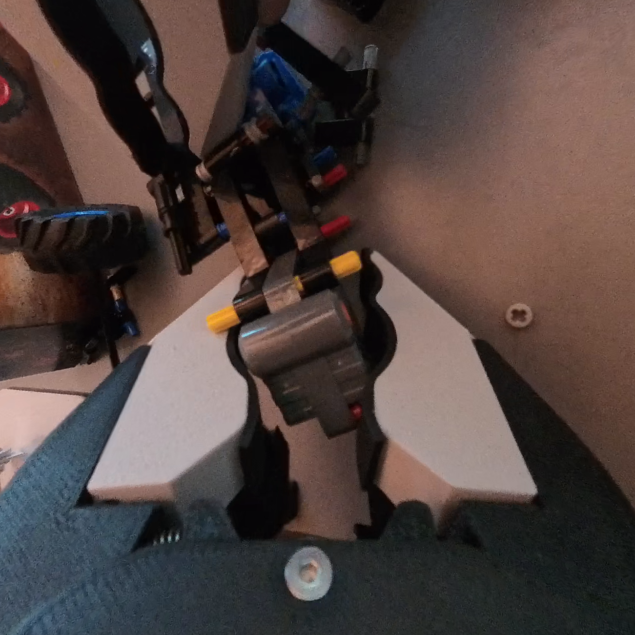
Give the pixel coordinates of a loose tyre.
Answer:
(82, 235)

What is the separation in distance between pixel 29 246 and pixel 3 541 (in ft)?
0.509

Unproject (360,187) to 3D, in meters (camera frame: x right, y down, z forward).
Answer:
(0.016, -0.051, 0.149)

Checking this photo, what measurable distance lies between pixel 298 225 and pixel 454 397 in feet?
0.216

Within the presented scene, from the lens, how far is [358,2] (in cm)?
13.5

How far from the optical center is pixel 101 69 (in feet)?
0.341

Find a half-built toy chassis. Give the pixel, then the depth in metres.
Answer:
(275,227), 0.121 metres

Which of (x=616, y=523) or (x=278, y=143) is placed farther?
(x=278, y=143)

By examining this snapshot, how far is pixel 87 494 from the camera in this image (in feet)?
0.207

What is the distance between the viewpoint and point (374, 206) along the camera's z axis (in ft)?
0.482

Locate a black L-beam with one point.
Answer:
[365,0]

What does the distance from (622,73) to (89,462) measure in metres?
0.159

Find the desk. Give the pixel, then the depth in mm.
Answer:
(580, 135), 113 mm

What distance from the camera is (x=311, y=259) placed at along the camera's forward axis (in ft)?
0.370

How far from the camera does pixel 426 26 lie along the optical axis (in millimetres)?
130

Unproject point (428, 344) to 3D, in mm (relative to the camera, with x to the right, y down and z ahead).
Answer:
(26, 6, 92)

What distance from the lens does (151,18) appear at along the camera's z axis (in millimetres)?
84

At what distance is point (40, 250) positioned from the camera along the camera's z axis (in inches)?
6.68
